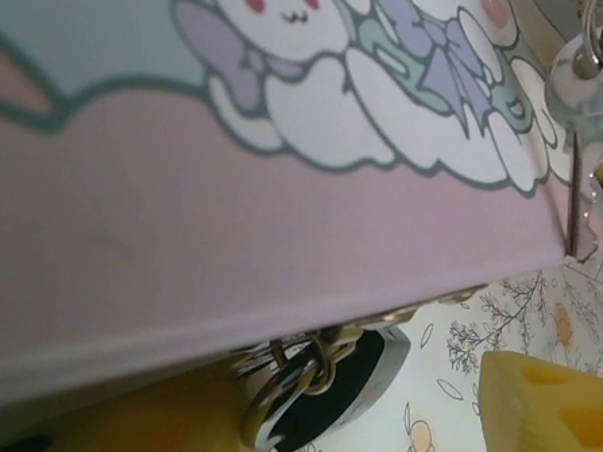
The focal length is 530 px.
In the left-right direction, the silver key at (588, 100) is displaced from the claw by 0.03 metres to the right.
